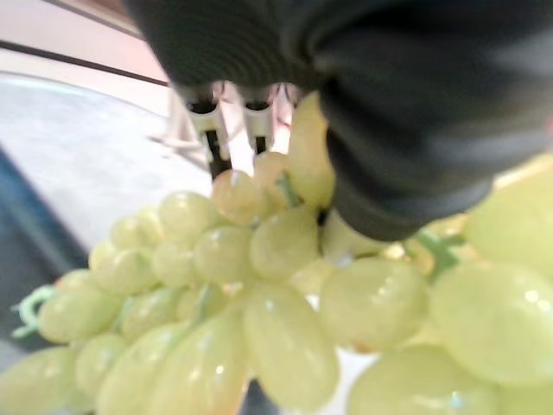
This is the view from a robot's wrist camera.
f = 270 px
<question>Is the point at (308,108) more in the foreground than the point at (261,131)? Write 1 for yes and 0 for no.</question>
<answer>1</answer>
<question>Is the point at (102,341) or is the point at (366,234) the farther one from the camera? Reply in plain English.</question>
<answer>Ranking the point at (102,341) and the point at (366,234) by depth, the farther comes out as the point at (102,341).</answer>
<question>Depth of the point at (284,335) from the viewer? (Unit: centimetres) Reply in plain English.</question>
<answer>Judging by eye, the point at (284,335) is 7.6cm from the camera.</answer>
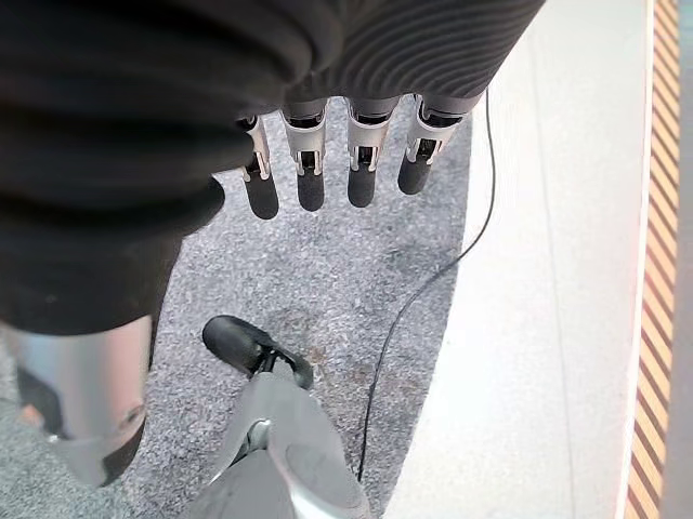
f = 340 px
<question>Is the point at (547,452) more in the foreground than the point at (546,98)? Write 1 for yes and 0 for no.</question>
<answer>1</answer>
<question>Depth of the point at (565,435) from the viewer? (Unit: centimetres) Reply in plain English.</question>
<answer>Judging by eye, the point at (565,435) is 64.3cm from the camera.</answer>
